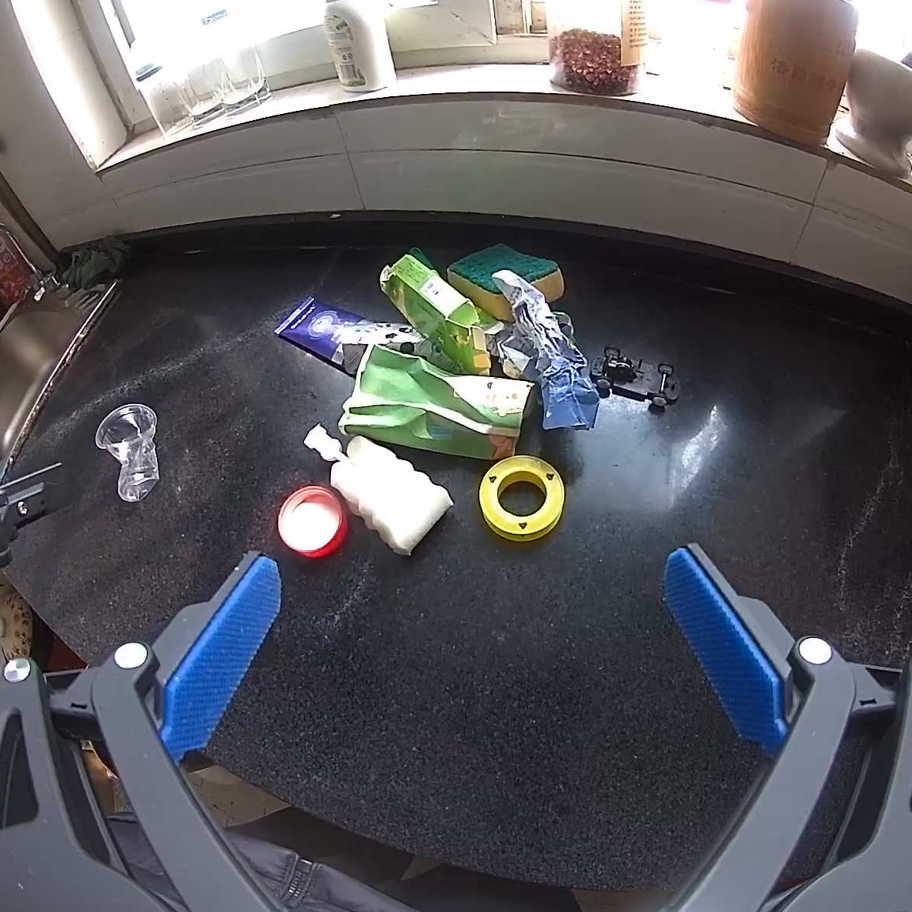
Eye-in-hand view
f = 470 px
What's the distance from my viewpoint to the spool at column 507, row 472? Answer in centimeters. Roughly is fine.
32 centimeters
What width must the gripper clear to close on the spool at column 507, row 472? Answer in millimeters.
55 millimeters
